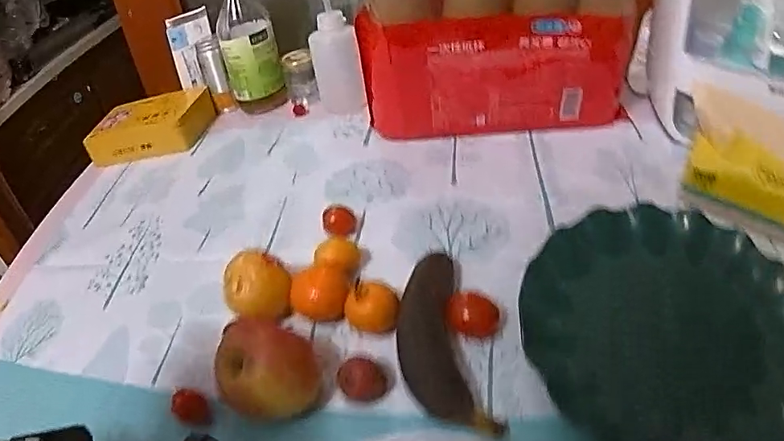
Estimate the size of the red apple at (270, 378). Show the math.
Real span ≈ 6.3 cm
Opposite edges: (270, 320), (270, 421)
Apparent span = 421 − 320 = 101 px
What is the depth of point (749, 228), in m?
0.400
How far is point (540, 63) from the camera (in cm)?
44.7
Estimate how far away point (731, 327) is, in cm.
32.5
